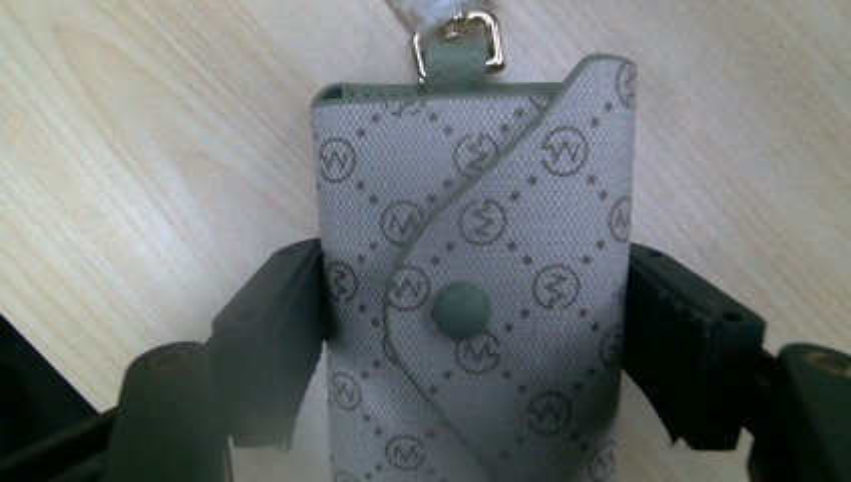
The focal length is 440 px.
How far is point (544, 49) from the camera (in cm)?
9.8
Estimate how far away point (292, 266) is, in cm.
8.0
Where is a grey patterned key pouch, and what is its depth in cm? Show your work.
Pixel: (472, 292)
Opposite edges: (326, 267), (627, 267)
Size in pixels = 627 − 326 = 301 px
Actual size ≈ 5.2 cm
Distance from the camera = focal length × actual size / size in pixels = 440 × 5.2 / 301 = 7.6 cm
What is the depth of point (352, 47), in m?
0.101
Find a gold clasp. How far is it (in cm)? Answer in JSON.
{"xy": [462, 39], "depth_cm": 8.5}
